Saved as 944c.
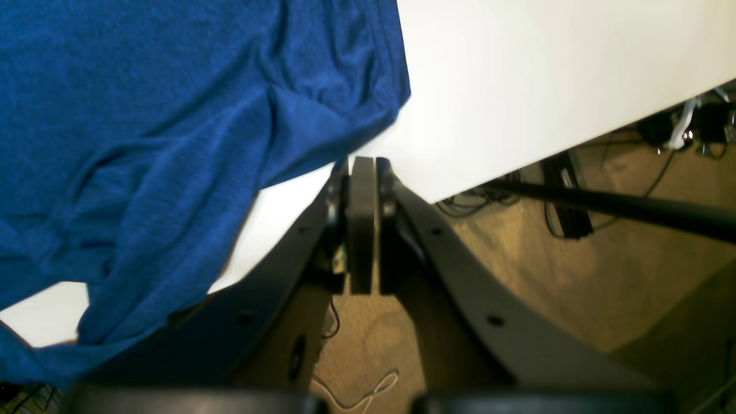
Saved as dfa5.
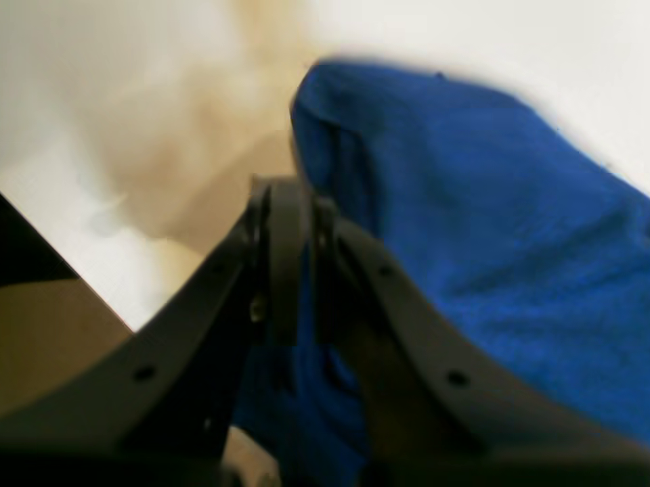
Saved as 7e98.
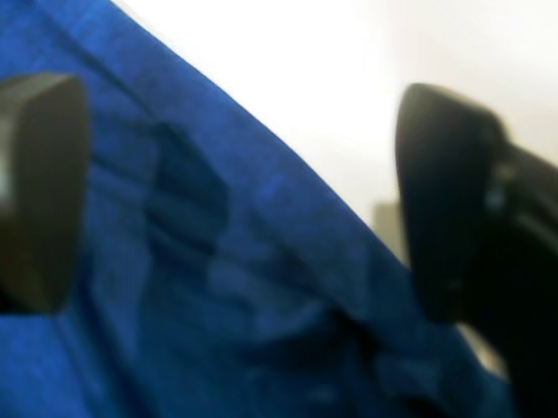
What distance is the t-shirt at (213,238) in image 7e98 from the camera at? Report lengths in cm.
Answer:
15.9 centimetres
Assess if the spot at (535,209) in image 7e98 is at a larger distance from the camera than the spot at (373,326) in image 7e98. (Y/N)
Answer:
N
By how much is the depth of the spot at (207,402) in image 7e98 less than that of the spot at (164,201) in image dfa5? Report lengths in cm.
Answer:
5.1 centimetres
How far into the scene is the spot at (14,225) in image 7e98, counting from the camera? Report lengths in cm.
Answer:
7.3 centimetres
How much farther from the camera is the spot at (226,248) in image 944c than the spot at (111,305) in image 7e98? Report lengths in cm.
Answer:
7.9 centimetres
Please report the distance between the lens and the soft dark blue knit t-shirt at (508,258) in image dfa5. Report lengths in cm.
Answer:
14.8 centimetres
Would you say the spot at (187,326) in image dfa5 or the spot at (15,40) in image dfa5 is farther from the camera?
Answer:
the spot at (15,40) in image dfa5
